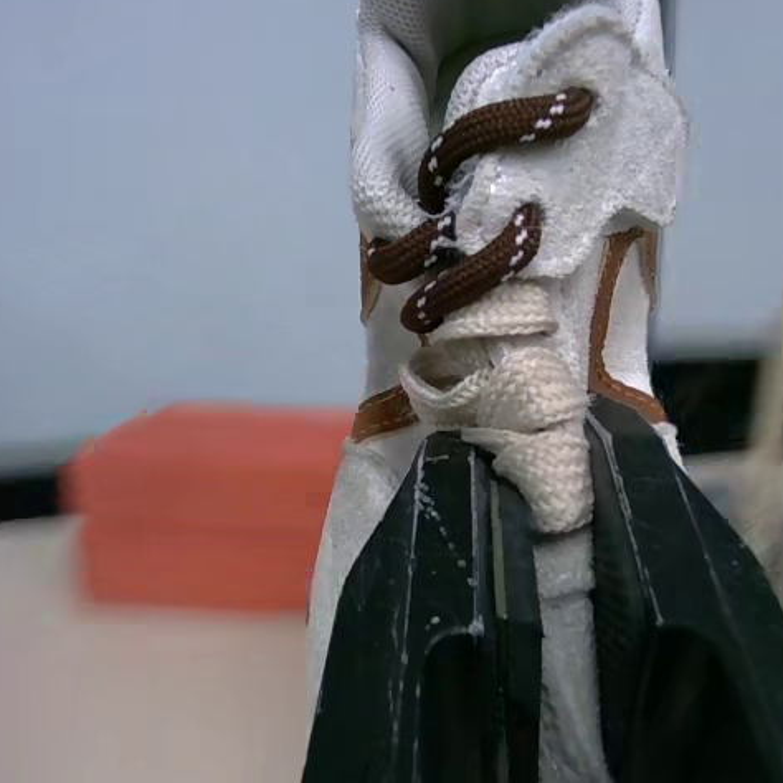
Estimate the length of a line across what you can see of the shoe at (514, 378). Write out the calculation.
True span ≈ 4.3 cm
Edge pixels: (369, 367), (651, 390)
Apparent span = √((651 - 369)² + (390 - 367)²) = 283 px
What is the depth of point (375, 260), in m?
0.084
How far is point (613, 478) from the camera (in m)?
0.071
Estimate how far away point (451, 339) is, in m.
0.082
